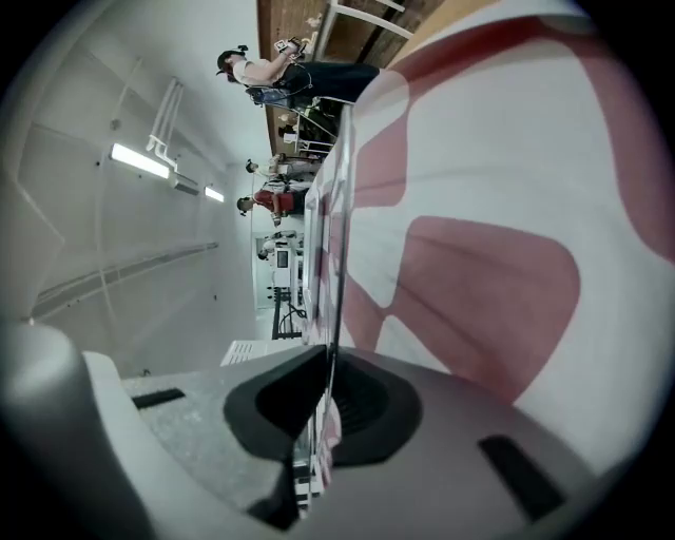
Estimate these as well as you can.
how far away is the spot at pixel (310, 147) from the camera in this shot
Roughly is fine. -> Around 10 ft.
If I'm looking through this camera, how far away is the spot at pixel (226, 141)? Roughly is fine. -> Around 10 ft.
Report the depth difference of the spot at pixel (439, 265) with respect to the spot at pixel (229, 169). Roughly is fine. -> Around -15 ft.
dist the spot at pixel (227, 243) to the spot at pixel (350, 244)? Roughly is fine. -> Around 21 ft.
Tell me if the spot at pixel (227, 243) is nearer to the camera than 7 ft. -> No.
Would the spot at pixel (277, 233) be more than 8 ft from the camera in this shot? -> Yes.
